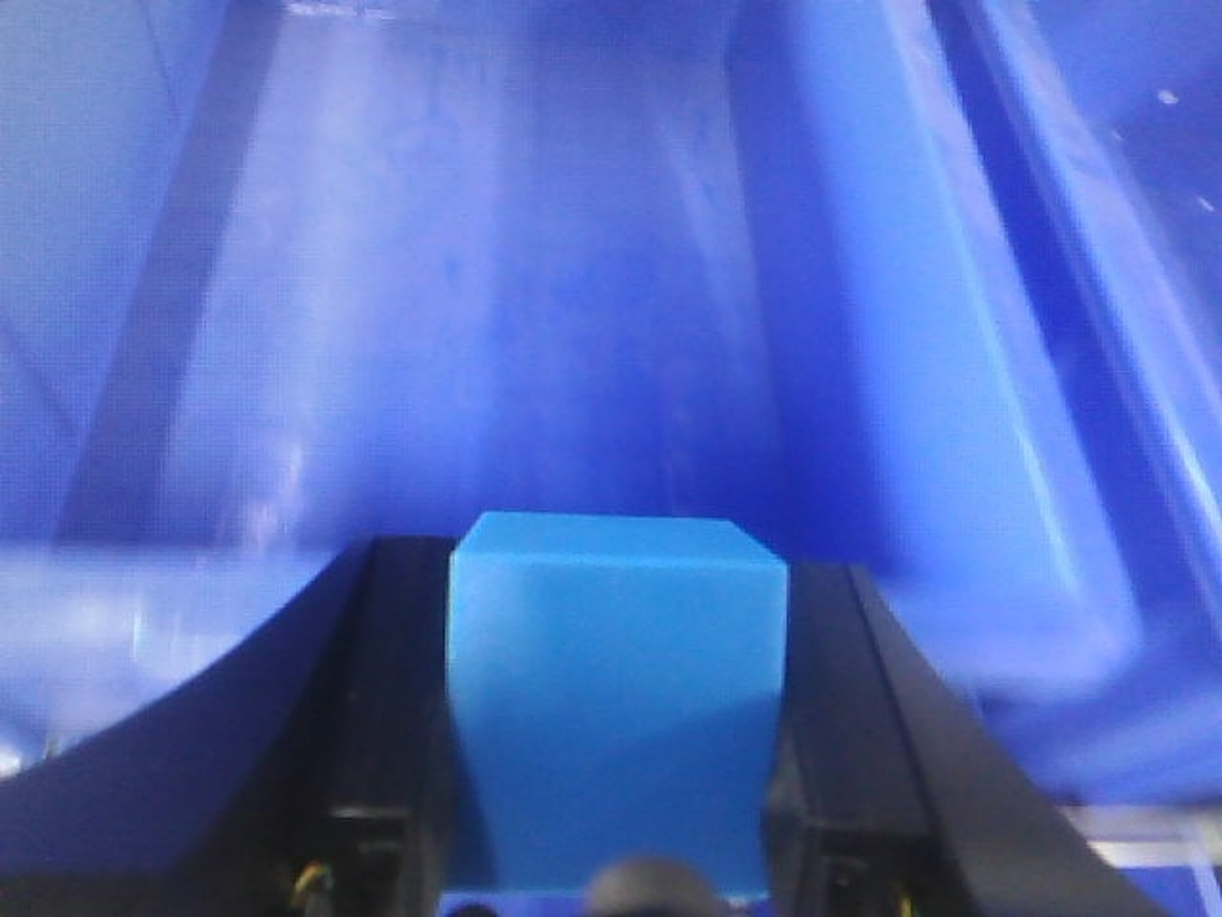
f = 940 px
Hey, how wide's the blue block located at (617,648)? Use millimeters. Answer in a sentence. A gripper closing on the blue block located at (617,648) needs an opening of about 31 mm.
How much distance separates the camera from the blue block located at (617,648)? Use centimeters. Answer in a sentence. From where the picture was taken, the blue block located at (617,648) is about 9.1 cm away.
